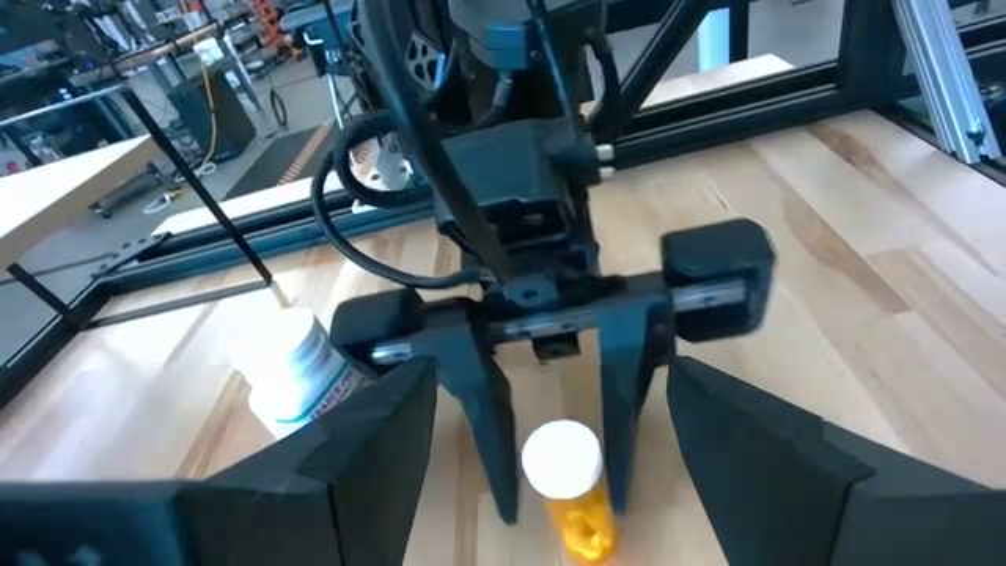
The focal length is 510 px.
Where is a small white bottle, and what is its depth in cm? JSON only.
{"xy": [302, 378], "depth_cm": 22.5}
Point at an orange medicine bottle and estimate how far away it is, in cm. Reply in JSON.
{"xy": [560, 455], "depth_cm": 16.9}
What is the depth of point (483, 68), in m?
0.202
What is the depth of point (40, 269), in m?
2.992
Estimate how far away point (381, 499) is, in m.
0.073
